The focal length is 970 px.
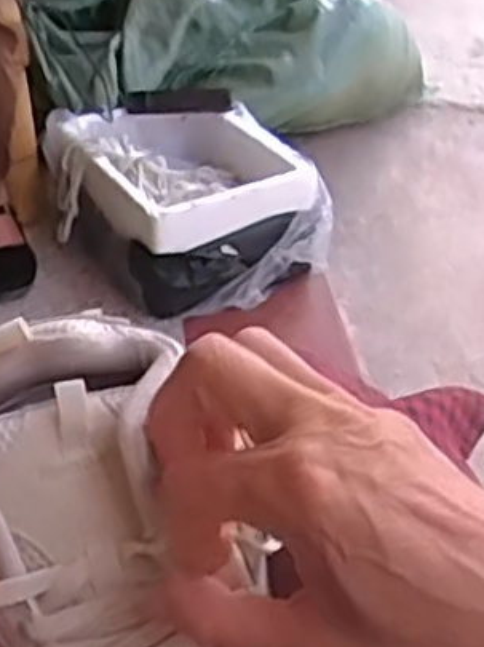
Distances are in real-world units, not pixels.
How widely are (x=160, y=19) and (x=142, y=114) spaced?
9.41 inches

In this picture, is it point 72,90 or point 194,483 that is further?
point 72,90

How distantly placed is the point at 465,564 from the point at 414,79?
1582 mm

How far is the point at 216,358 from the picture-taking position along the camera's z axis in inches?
12.05

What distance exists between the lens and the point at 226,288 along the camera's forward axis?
51.21 inches

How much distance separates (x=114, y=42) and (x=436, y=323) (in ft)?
2.249

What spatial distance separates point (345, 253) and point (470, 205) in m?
0.268

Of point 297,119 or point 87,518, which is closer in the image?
point 87,518

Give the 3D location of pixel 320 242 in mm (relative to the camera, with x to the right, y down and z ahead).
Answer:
(106, -112, 1334)

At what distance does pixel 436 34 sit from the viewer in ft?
7.480

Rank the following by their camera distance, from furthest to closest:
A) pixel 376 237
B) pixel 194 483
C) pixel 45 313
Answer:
pixel 376 237
pixel 45 313
pixel 194 483

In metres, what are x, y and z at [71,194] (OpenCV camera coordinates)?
(-0.247, -0.187, 1.384)

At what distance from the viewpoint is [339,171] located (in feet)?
5.392

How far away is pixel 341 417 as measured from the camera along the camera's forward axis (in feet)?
0.969

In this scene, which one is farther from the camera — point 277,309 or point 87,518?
point 277,309

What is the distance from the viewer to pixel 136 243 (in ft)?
4.122

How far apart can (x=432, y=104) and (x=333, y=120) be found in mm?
346

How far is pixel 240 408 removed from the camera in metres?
0.304

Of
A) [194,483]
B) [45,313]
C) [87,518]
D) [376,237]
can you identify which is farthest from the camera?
[376,237]

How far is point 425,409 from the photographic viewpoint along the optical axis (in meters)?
0.431

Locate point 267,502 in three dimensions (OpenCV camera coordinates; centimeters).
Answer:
(0.7, 5.1, 28.4)

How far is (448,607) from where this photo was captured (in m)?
0.278

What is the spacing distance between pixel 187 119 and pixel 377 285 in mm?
391
